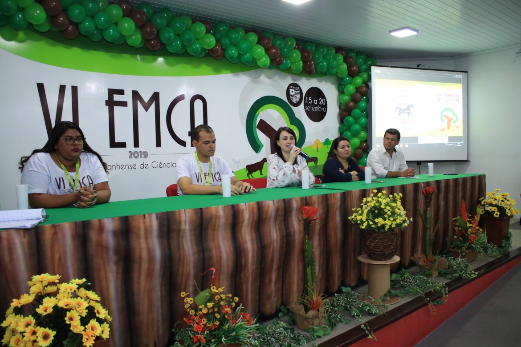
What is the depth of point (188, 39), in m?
3.889
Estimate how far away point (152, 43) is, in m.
3.750
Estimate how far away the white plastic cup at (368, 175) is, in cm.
293.4
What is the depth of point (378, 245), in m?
2.262
